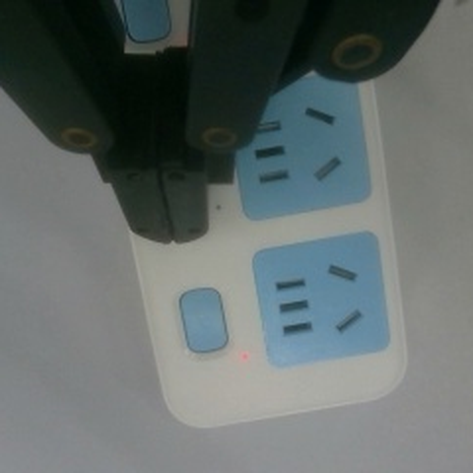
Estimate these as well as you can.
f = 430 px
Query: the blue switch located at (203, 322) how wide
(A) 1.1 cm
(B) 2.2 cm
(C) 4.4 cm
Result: (A) 1.1 cm
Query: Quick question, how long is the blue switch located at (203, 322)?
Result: 1.9 cm
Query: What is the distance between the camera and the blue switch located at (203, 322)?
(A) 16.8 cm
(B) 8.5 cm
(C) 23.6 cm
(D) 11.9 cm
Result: (D) 11.9 cm
